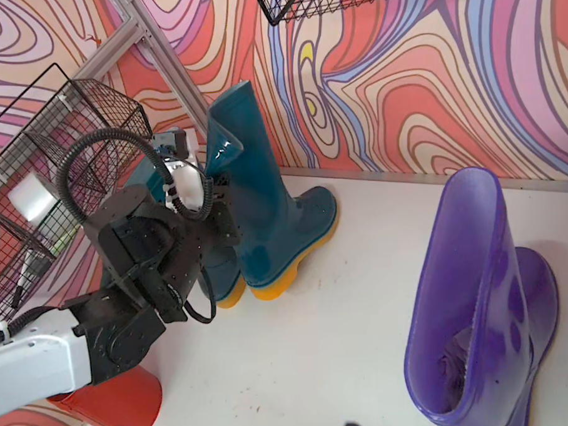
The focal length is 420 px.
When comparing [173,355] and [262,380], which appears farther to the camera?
[173,355]

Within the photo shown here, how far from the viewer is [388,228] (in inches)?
27.35

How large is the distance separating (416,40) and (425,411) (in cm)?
48.1

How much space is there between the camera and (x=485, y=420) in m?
0.296

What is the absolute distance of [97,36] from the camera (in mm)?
726

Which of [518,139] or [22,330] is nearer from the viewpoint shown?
[22,330]

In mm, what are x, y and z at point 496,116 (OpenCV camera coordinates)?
(288, -126, 619)

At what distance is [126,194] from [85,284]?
436 millimetres

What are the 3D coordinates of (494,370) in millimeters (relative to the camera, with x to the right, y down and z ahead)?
(133, 95, 290)

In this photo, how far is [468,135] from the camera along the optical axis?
2.173ft

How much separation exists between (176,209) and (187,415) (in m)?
0.344

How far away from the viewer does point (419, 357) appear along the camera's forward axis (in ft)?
0.886

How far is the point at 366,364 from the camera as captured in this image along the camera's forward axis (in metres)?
0.570

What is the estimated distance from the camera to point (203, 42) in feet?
2.547

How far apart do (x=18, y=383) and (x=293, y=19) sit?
1.895ft

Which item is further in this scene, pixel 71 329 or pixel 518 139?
pixel 518 139

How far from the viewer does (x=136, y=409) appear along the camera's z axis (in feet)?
2.047

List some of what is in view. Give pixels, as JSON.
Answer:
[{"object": "standing dark teal boot", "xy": [268, 224]}]
